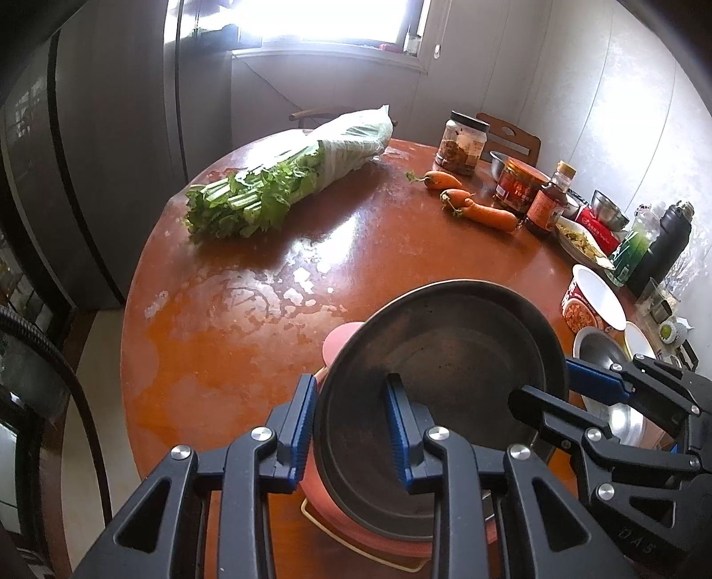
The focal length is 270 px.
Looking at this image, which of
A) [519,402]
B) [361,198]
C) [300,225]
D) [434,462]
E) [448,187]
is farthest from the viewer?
[448,187]

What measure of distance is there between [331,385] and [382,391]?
27 millimetres

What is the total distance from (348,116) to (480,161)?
0.48 meters

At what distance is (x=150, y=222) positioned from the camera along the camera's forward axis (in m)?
0.69

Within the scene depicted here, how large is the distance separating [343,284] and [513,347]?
159mm

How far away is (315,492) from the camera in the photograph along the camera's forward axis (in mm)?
110

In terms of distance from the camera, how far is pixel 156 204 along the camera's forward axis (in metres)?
0.65

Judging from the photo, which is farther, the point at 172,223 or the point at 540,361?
the point at 172,223

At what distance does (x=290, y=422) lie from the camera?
0.09 meters

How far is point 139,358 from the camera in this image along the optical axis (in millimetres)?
166

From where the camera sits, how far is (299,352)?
7.81 inches

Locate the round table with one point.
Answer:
(232, 321)

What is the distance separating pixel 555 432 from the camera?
8.2cm

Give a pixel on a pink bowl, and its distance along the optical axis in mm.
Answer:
(342, 523), 103 mm

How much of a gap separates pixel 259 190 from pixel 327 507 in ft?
0.90

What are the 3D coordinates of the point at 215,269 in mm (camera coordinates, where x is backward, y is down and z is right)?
(-237, -39, -132)

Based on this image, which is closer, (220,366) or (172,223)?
(220,366)

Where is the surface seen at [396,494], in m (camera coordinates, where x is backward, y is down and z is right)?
(-0.110, 0.089, 0.021)

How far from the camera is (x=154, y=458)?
125 millimetres
